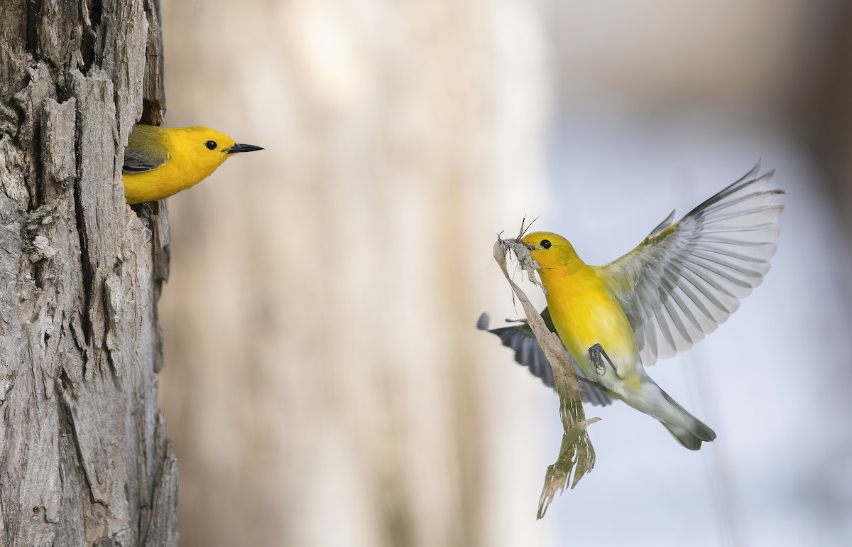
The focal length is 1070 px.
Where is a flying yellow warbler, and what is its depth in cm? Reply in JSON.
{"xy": [652, 298], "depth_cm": 48.0}
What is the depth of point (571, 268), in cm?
46.5
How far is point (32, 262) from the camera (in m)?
0.55
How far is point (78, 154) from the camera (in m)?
0.56
